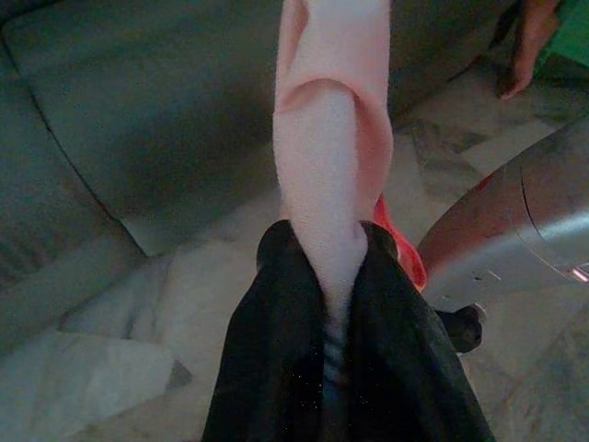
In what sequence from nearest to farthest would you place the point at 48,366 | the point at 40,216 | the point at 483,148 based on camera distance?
the point at 40,216
the point at 48,366
the point at 483,148

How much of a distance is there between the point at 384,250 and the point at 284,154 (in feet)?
0.087

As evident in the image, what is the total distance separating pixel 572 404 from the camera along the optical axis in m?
0.686

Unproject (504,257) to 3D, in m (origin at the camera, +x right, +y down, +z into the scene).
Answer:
(0.156, 0.028, 0.276)

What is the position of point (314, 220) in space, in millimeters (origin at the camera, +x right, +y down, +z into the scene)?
(3, 0, 69)

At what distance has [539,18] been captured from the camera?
102.5 centimetres

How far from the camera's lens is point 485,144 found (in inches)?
39.97

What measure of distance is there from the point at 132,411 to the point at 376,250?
788 mm

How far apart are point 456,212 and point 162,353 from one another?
0.657 metres

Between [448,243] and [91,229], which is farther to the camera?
[91,229]

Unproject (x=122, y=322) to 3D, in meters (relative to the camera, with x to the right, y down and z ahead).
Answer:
(-0.369, 0.222, 0.798)

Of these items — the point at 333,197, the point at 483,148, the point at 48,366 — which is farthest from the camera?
the point at 483,148

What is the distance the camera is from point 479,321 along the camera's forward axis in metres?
0.406

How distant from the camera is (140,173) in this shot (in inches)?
21.39

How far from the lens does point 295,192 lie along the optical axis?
0.070m

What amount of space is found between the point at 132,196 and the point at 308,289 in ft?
1.827

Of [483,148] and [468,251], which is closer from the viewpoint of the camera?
[468,251]

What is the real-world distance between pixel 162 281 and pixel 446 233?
26.98 inches

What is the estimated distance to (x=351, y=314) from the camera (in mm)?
68

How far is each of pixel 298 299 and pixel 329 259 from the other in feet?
0.034

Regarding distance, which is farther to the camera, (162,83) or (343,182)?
(162,83)

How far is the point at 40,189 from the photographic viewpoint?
47.2cm

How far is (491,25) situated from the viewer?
1019mm
